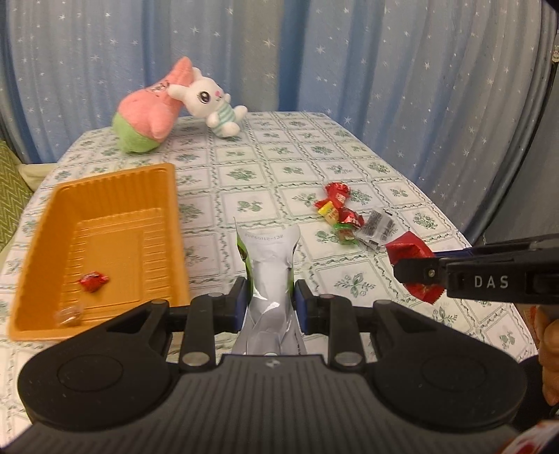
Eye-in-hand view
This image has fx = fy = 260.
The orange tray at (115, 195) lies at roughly 35.6 cm from the camera.
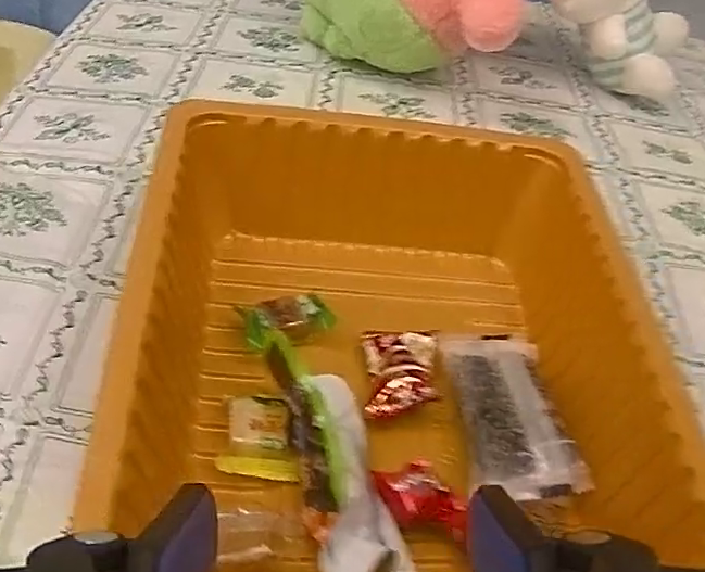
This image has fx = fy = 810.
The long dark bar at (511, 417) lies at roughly 32.4 cm from the camera.
